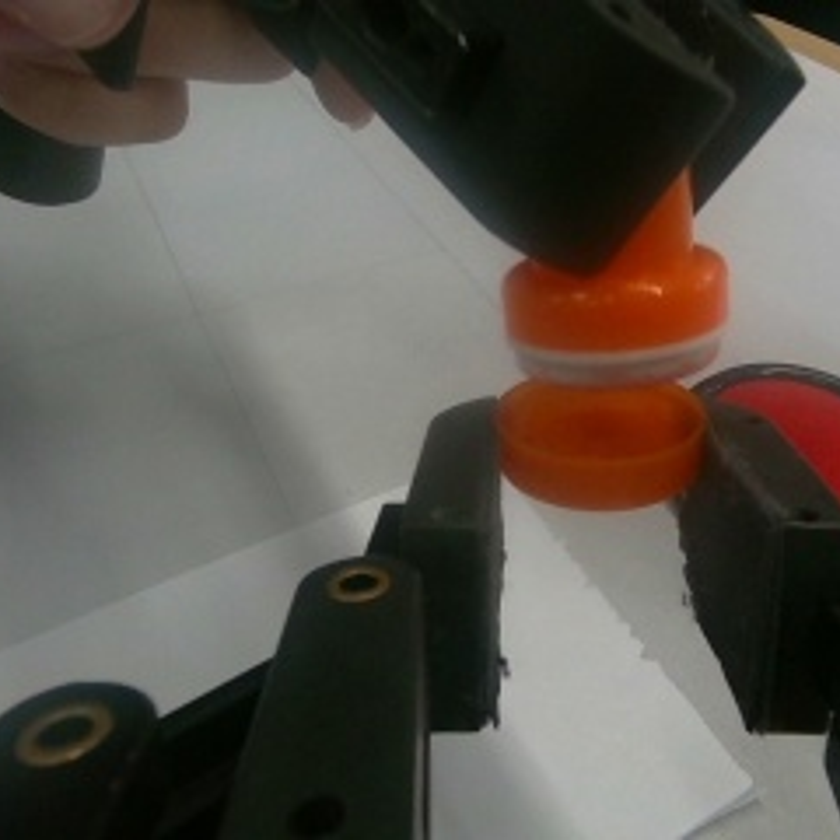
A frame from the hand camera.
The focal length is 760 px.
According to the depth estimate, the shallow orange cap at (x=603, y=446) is 83 millimeters from the camera.
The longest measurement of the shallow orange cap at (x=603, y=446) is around 23 millimeters.
